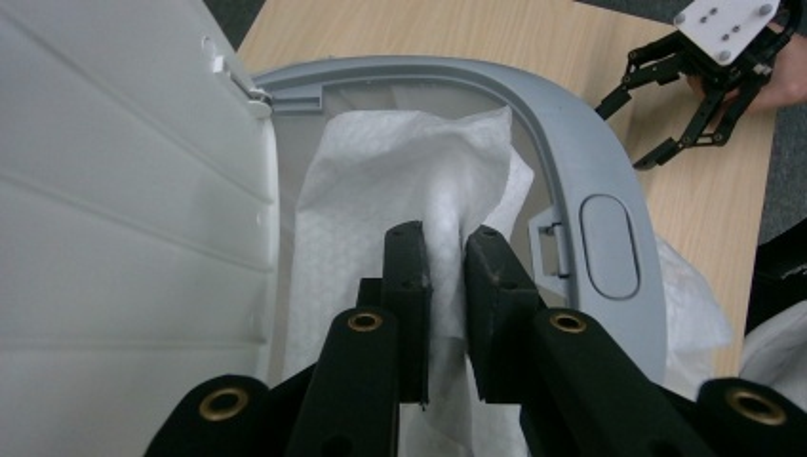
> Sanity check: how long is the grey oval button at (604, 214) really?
close to 4.0 centimetres
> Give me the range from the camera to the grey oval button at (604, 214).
Looks like 16.4 centimetres.
